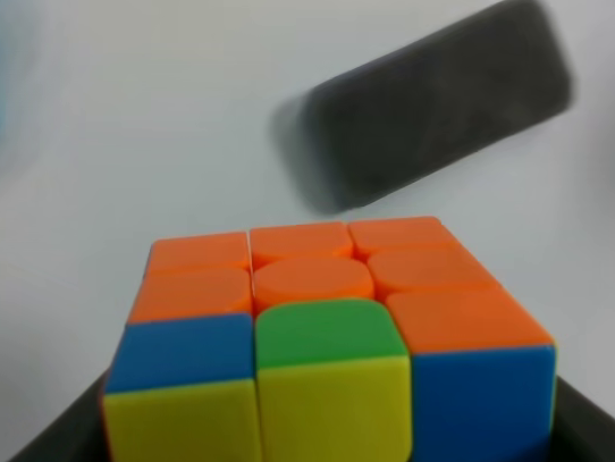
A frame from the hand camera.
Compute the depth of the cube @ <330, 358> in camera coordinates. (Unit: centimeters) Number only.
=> 8.1
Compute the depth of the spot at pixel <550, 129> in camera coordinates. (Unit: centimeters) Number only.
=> 33.7
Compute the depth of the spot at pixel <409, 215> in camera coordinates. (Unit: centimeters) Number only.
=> 32.3
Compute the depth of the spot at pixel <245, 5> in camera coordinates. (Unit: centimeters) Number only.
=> 30.9
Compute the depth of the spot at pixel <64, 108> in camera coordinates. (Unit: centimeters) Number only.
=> 29.4
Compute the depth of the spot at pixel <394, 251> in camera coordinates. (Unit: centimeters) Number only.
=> 11.4
